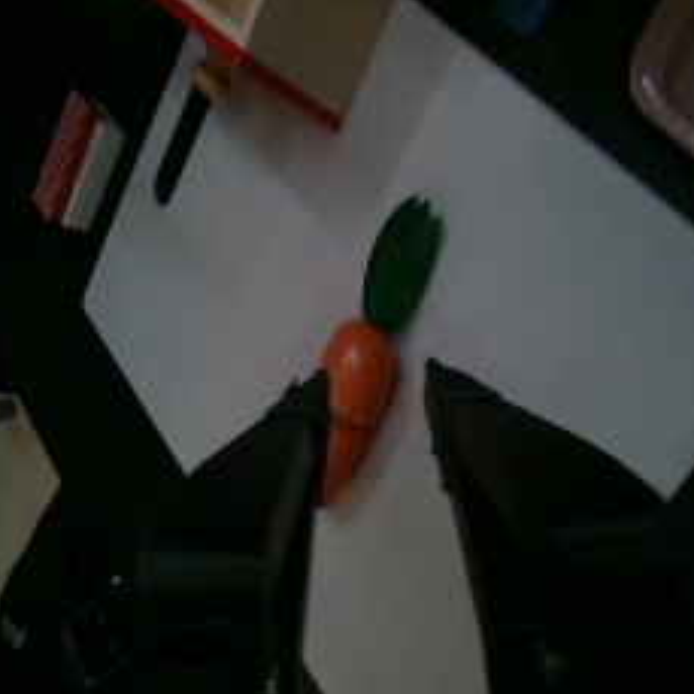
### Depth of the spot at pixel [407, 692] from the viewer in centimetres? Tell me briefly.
Its depth is about 25.4 centimeters.

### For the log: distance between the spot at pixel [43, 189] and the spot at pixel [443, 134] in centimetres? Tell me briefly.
I'd say 31.5 centimeters.

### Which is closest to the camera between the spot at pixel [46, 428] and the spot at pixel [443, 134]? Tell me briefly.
The spot at pixel [443, 134] is closer.

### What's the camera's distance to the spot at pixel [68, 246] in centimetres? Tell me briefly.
Approximately 40.1 centimeters.

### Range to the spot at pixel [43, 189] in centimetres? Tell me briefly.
I'd estimate 37.3 centimeters.

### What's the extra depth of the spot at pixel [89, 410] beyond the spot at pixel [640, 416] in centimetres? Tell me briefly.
Close to 17.3 centimeters.

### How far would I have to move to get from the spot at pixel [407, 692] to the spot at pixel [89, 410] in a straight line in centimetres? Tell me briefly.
That's roughly 28.8 centimeters.

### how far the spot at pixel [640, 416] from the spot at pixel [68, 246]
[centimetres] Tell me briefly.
42.2 centimeters

